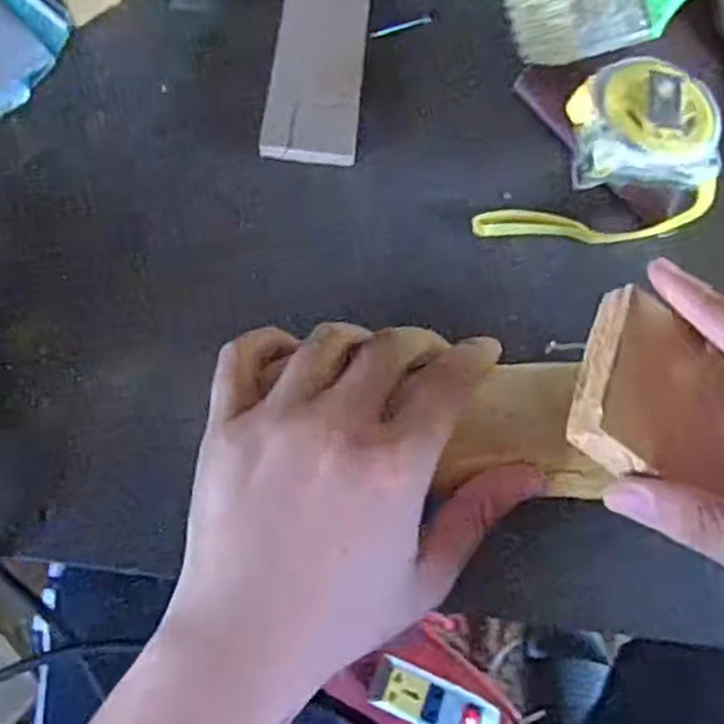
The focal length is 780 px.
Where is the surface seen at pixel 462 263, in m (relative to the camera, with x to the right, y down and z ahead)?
(0.050, -0.049, 0.385)

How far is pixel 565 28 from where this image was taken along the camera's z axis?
401mm

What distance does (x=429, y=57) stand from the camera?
1.361ft

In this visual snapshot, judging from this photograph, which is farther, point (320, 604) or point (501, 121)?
point (501, 121)

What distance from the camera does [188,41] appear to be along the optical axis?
40.1 centimetres

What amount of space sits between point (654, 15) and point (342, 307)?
22.6cm

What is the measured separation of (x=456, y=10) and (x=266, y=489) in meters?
0.30

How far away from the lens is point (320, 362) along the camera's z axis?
0.30 metres

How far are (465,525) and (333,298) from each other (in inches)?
5.02

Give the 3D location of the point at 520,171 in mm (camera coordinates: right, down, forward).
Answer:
(82, -98, 397)

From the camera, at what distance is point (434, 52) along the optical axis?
41.7 cm

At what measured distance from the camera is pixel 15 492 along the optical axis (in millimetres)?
341

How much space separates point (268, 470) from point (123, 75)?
0.24m

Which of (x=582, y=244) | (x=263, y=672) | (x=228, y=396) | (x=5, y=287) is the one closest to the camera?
(x=263, y=672)

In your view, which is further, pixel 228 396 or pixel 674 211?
pixel 674 211

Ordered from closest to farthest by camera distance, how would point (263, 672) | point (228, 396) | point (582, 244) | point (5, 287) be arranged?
point (263, 672) < point (228, 396) < point (5, 287) < point (582, 244)

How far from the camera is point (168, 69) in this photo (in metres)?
0.40

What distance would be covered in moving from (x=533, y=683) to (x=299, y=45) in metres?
0.89

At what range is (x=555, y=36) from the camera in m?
0.40

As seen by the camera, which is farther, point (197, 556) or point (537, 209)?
point (537, 209)

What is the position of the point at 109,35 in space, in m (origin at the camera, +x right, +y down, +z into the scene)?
(-0.137, -0.177, 0.403)

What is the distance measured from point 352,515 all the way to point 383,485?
15 millimetres

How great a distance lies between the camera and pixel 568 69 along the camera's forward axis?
0.40 meters
